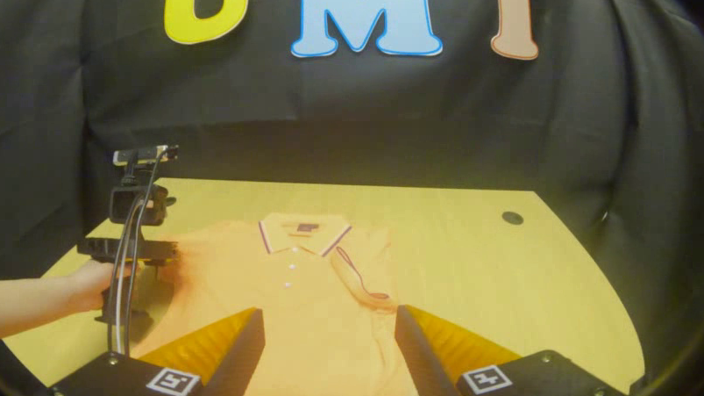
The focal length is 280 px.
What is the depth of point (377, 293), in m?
0.346
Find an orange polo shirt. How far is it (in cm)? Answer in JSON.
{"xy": [298, 266], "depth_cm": 42.9}
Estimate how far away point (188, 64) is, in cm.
61.2
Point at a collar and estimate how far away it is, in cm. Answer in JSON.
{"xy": [282, 226], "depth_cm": 53.5}
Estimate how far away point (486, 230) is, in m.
0.498
